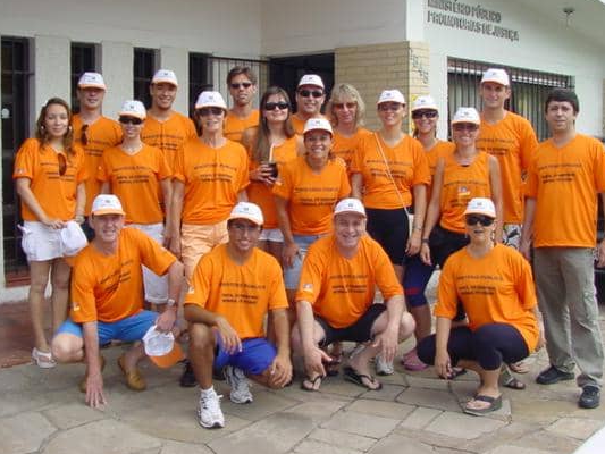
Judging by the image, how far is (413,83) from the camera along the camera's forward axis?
8.62 metres

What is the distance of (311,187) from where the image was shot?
546 centimetres

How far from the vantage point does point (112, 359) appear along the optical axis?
5.93 meters

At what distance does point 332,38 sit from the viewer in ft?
29.9

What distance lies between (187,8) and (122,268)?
4343 millimetres

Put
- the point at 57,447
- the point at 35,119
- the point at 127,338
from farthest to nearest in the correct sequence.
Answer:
the point at 35,119 > the point at 127,338 > the point at 57,447

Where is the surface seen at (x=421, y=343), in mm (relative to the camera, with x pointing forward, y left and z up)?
(5249, -760, -742)

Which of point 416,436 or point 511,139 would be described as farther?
point 511,139

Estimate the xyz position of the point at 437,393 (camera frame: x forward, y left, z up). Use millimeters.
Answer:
(5382, -883, -1087)

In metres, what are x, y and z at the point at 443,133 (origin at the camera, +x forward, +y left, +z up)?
(10.40, -1.79, 1.19)

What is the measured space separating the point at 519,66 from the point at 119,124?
778 cm

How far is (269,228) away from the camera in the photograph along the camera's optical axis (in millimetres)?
5797

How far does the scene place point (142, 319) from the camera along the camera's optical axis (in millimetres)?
5307

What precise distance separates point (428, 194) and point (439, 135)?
481 centimetres

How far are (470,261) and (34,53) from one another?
15.0ft

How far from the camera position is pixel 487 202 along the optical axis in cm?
495

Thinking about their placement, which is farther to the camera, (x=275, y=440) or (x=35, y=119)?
(x=35, y=119)

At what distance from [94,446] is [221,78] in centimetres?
541

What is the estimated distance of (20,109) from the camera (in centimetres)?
762

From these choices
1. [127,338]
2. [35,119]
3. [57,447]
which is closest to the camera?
[57,447]

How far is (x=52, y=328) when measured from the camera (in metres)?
6.12

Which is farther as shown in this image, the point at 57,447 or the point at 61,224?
the point at 61,224

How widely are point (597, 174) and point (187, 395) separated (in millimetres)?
2963
